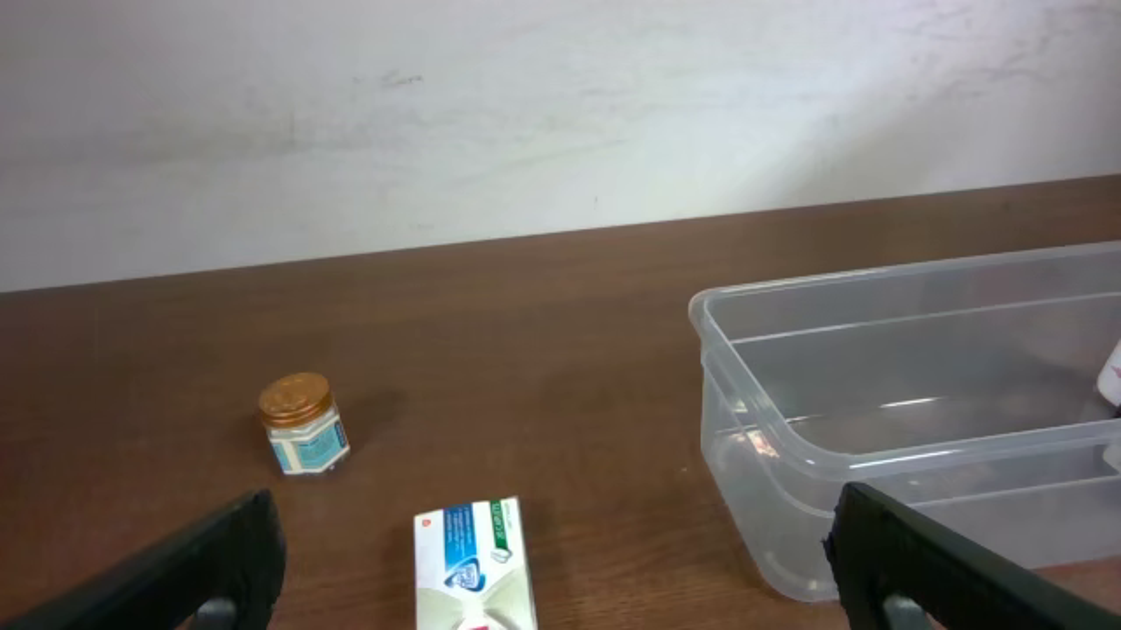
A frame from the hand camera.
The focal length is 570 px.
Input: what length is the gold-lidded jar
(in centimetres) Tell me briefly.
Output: Maybe 5.7 cm.
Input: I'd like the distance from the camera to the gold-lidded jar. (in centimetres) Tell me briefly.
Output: It's about 31.1 cm away.
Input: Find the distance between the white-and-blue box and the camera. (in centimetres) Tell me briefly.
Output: It's about 24.9 cm away.
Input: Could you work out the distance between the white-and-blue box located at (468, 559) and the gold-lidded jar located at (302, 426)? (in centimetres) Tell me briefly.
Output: Just about 12.8 cm.
